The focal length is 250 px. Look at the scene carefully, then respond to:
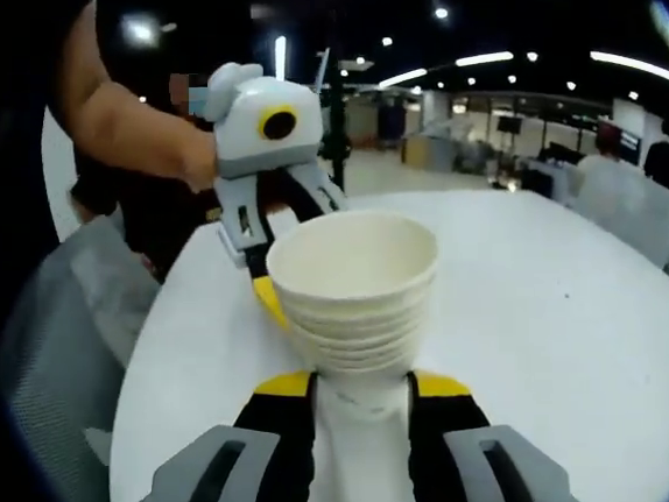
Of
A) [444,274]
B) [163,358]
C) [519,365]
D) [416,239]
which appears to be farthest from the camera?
[444,274]

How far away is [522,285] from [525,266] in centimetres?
6.6

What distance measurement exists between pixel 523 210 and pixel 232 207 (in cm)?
75.7

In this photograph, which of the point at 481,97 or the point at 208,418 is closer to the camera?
the point at 208,418

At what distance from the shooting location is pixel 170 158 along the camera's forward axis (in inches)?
7.65

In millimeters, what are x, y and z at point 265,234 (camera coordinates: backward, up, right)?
(-165, 11, -48)

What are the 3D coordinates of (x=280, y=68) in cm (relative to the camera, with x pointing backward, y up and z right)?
(-438.3, 413.4, -133.4)

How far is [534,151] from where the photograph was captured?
147.02 inches

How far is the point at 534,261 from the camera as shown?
1.077 feet

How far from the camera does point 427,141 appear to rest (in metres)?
4.534

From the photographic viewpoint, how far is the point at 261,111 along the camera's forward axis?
0.131 m

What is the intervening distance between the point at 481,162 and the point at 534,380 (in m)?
6.020

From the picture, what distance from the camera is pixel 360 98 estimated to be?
5.467 m

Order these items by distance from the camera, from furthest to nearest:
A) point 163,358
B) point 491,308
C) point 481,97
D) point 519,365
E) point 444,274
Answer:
point 481,97 → point 444,274 → point 491,308 → point 163,358 → point 519,365

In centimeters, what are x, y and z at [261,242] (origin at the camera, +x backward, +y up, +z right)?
(-16.2, 0.6, -4.9)

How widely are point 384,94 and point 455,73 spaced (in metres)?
1.872

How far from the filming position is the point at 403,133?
541.9cm

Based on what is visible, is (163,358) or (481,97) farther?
(481,97)

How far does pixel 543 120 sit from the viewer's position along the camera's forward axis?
3.263m

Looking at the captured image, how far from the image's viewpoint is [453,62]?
3.535 m

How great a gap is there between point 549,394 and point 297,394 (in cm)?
22.5

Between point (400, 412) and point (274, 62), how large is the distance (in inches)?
232.78

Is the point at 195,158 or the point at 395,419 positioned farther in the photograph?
the point at 195,158
